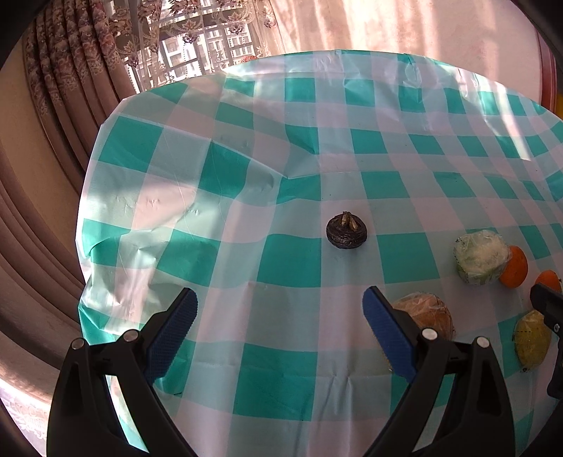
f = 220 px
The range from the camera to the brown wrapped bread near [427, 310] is 0.114 metres.
